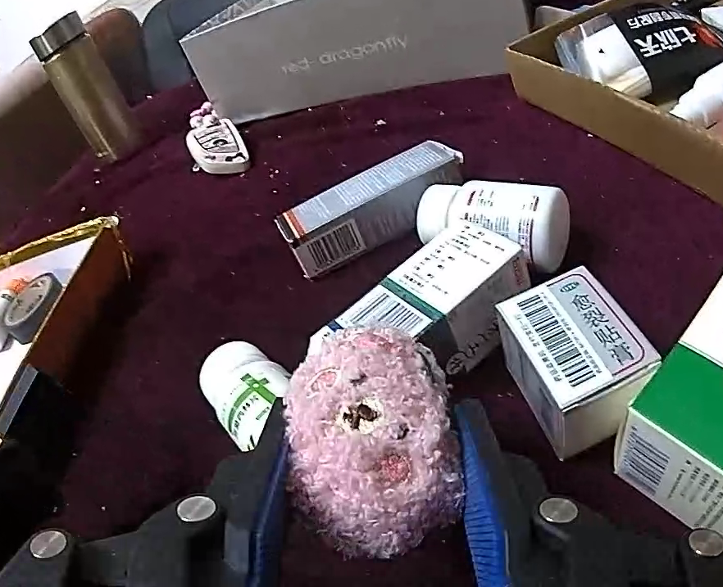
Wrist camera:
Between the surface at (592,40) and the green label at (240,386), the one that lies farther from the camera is the surface at (592,40).
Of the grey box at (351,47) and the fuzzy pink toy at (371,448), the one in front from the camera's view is the fuzzy pink toy.
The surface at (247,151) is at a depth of 39 centimetres.
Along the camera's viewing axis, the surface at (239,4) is 47 centimetres out.
